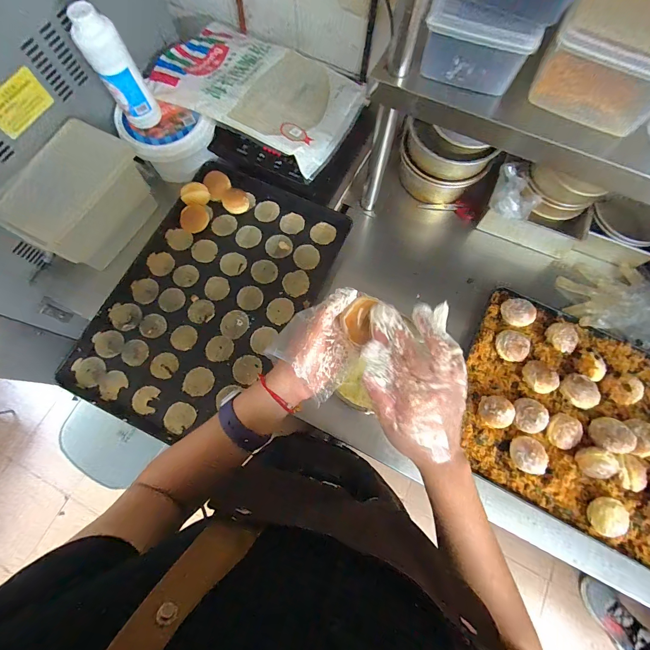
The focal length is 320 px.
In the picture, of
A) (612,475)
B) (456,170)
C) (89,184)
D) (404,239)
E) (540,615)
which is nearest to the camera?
(612,475)

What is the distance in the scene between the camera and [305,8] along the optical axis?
747mm

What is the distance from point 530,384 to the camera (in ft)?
2.085

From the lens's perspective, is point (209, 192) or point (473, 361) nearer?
point (473, 361)

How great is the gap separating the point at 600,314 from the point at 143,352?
97.1 centimetres

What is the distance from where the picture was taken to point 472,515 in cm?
33.0

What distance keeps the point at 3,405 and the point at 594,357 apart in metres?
2.033

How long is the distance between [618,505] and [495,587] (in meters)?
0.406

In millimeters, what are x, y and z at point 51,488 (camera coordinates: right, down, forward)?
(-1118, 668, 1294)

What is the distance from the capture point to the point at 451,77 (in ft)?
1.554

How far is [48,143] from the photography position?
61.8 centimetres

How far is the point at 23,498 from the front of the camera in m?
1.257

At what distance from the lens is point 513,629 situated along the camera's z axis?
30.7cm

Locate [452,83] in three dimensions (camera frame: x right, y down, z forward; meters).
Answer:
(0.194, -0.366, 0.480)

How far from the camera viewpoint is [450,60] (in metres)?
0.459

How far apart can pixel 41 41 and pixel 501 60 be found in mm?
782

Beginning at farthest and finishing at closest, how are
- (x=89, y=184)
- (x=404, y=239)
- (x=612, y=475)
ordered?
(x=404, y=239), (x=89, y=184), (x=612, y=475)

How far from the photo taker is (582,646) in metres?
1.162

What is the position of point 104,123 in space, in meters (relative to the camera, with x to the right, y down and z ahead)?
(-0.493, -0.449, 0.706)

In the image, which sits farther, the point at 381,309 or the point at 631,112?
the point at 631,112

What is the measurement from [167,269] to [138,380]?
0.251 metres

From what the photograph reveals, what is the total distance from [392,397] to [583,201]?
0.703 m
